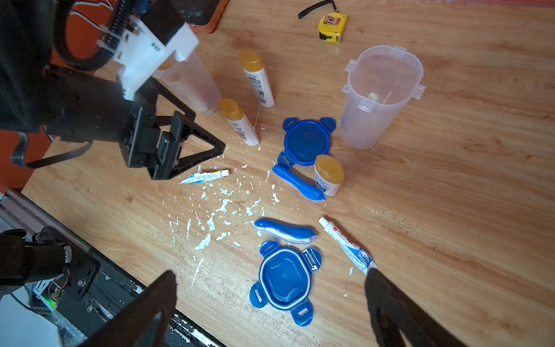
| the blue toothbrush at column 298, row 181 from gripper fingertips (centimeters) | 25.2 |
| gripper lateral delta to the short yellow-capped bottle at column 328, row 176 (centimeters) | right: 6.7 |
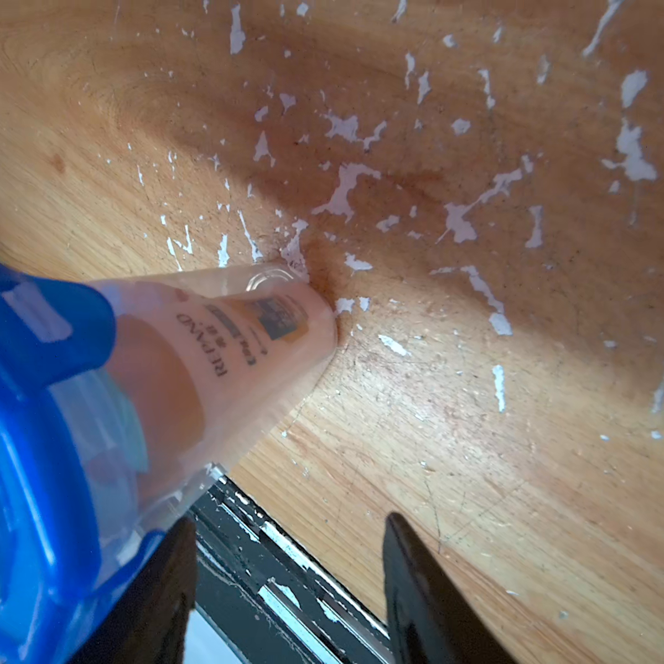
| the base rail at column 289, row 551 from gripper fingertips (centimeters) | 16.9 |
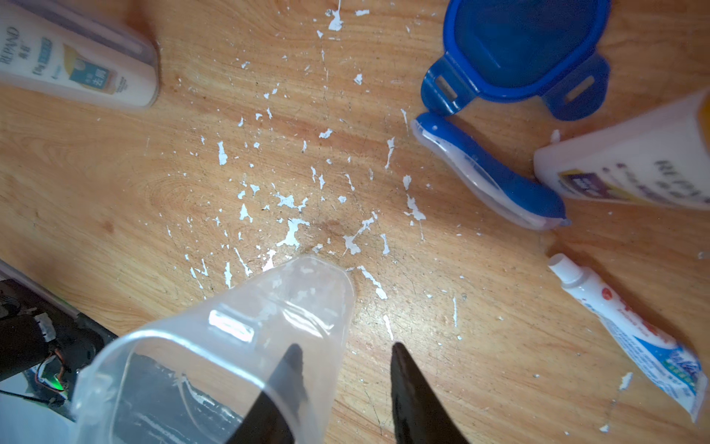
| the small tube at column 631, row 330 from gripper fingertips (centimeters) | 16.3 |
